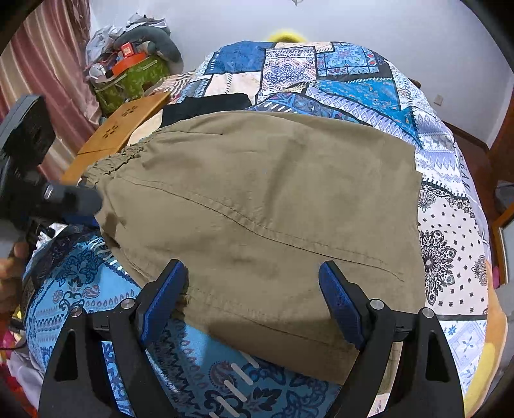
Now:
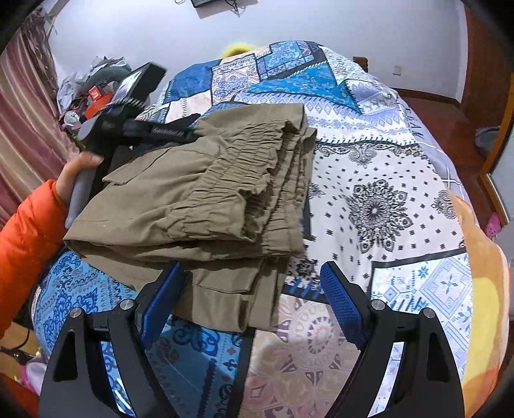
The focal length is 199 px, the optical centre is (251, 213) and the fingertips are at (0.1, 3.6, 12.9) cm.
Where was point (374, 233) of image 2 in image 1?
[424, 286]
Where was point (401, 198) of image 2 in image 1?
[450, 254]
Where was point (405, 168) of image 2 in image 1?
[457, 223]
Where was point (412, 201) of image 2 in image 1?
[458, 260]
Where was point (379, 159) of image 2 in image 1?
[437, 207]
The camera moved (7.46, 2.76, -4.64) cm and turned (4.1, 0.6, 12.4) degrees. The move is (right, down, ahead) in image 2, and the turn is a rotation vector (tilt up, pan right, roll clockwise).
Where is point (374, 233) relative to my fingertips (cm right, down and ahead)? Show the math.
Match in image 1: (424, 286)
Lens distortion: too large to triangulate
Depth: about 20.1 cm
Right of the camera: about 14.4 cm
Down from the camera: about 2.4 cm
Offset = (right, down, depth) - fingertips = (14.4, 2.4, 20.1) - (0.1, 3.6, 12.9) = (14.3, -1.2, 7.2) cm
Between the fingers? no
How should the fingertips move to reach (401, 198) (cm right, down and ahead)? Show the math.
Match in image 1: (450, 254)
Lens distortion: too large to triangulate
Depth: about 20.2 cm
Right of the camera: about 19.2 cm
Down from the camera: about -2.0 cm
Offset = (right, down, depth) - fingertips = (19.2, -2.0, 20.2) - (0.1, 3.6, 12.9) = (19.1, -5.6, 7.3) cm
Between the fingers? no
